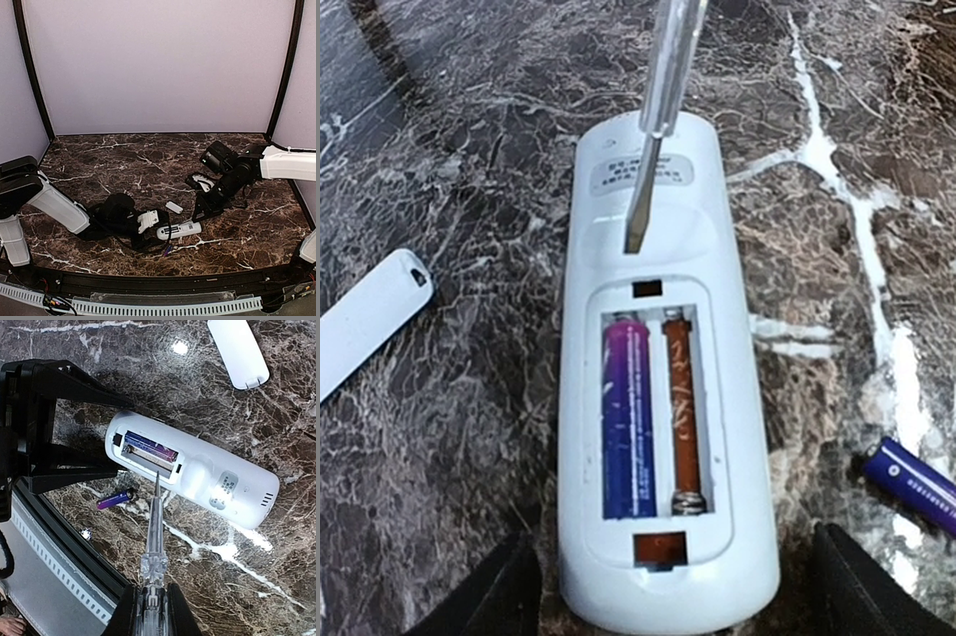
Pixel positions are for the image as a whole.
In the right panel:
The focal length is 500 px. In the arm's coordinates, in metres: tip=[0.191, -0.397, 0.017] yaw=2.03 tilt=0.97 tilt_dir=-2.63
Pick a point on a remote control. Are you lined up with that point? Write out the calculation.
Remote control: at (742, 435)
Where the gripper would land if lowered vertically: (675, 554)
Offset right in the picture ≈ 0.015 m
Offset up in the picture ≈ 0.023 m
Picture right, in the arm's axes = (cos(yaw), sin(yaw)) = (cos(2.03), sin(2.03)) = (-0.443, 0.896)
Picture up, in the arm's axes = (-sin(yaw), cos(yaw)) = (-0.896, -0.443)
Move = offset right · picture right + offset up · picture up = 0.015 · (-0.443, 0.896) + 0.023 · (-0.896, -0.443) = (-0.027, 0.003) m
Target = tip + move = (0.191, -0.397) + (-0.027, 0.003) = (0.164, -0.394) m
Length of the move = √((-0.027)² + 0.003²) = 0.027 m
Lined up (within 0.02 m)? 0.027 ≥ 0.02, so no
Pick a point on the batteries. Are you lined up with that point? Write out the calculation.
Batteries: at (938, 498)
Where the gripper would land if lowered vertically: (675, 554)
Offset right in the picture ≈ 0.058 m
Offset up in the picture ≈ 0.006 m
Picture right, in the arm's axes = (cos(yaw), sin(yaw)) = (cos(2.03), sin(2.03)) = (-0.443, 0.896)
Picture up, in the arm's axes = (-sin(yaw), cos(yaw)) = (-0.896, -0.443)
Move = offset right · picture right + offset up · picture up = 0.058 · (-0.443, 0.896) + 0.006 · (-0.896, -0.443) = (-0.031, 0.049) m
Target = tip + move = (0.191, -0.397) + (-0.031, 0.049) = (0.160, -0.348) m
Length of the move = √((-0.031)² + 0.049²) = 0.058 m
Lined up (within 0.02 m)? 0.058 ≥ 0.02, so no
